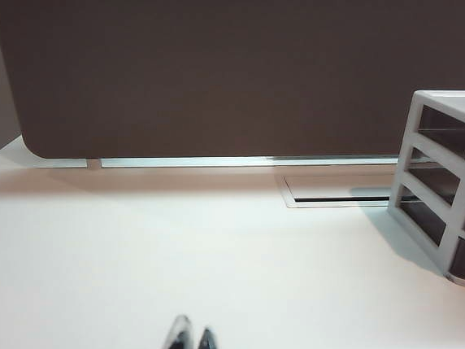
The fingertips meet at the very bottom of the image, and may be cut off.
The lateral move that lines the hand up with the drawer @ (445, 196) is 23.1 cm right.
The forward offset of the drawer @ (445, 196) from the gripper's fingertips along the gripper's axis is 27.3 cm.
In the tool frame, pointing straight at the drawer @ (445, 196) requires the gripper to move down.
